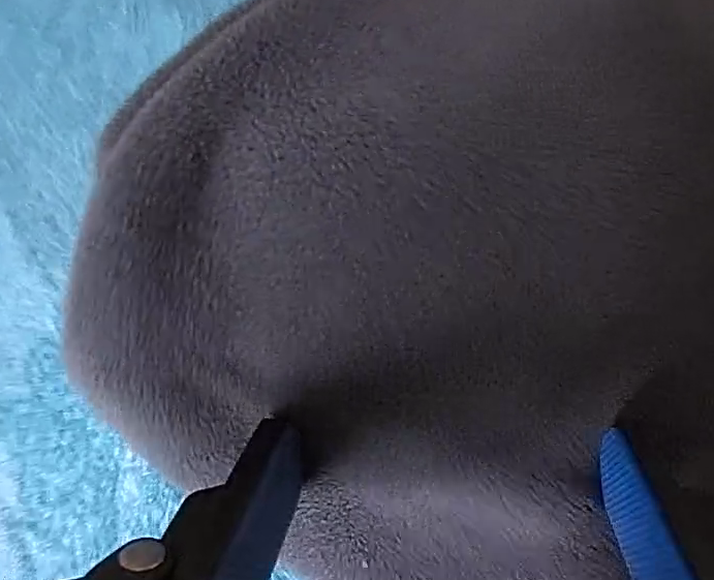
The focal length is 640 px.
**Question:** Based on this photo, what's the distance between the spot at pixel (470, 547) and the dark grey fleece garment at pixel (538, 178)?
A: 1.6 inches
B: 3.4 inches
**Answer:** B

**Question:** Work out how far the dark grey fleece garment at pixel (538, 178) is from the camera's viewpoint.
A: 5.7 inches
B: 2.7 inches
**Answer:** A

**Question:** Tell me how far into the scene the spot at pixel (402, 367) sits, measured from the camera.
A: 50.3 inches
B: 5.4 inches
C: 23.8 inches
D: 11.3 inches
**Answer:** B

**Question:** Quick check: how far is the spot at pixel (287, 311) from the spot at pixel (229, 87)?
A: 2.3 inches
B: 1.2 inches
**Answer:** A

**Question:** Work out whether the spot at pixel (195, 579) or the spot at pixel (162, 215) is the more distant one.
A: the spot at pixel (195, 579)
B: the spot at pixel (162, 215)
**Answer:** B

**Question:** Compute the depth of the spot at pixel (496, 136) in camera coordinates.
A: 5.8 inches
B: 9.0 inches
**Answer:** A

